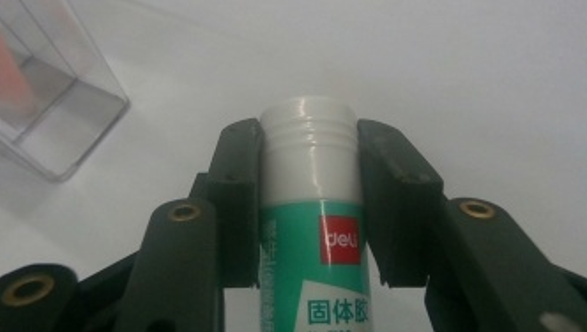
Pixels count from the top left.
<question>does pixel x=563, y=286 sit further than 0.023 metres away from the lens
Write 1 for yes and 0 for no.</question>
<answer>1</answer>
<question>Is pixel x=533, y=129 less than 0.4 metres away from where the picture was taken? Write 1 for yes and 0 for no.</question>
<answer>1</answer>
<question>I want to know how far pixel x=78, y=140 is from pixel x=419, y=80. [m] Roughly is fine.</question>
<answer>about 0.18 metres</answer>
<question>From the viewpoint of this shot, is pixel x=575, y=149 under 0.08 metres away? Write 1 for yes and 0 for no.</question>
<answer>0</answer>
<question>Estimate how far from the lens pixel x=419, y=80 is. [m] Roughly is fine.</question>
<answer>about 0.21 metres</answer>
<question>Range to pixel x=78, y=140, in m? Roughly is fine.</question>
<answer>about 0.19 metres</answer>
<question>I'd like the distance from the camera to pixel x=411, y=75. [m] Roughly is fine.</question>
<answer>about 0.21 metres</answer>
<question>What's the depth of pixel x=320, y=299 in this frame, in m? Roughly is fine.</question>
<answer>about 0.08 metres</answer>
